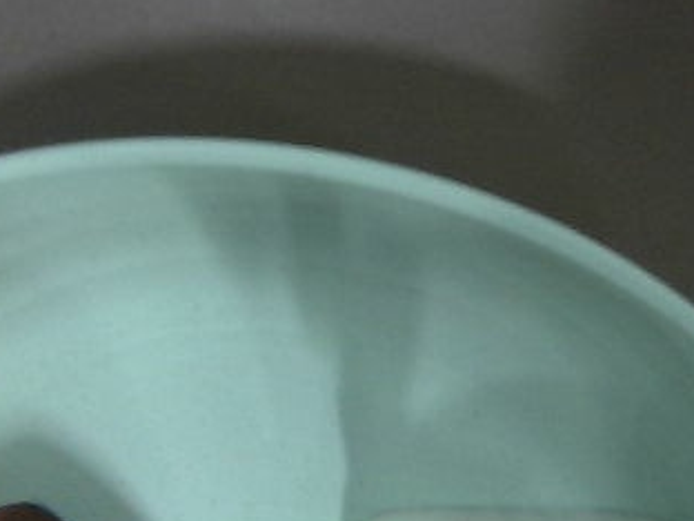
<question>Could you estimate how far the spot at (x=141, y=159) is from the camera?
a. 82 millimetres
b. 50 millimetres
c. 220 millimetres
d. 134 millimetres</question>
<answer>d</answer>
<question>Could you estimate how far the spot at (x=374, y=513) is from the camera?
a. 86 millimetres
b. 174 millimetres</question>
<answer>b</answer>
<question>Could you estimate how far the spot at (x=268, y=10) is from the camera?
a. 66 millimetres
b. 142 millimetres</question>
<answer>b</answer>
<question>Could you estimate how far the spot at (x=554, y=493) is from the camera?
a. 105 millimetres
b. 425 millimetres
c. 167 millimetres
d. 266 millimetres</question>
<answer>c</answer>
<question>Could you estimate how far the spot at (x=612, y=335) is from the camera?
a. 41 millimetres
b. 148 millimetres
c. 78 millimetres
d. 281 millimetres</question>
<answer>b</answer>
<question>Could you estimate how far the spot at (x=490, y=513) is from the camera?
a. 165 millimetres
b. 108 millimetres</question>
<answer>a</answer>
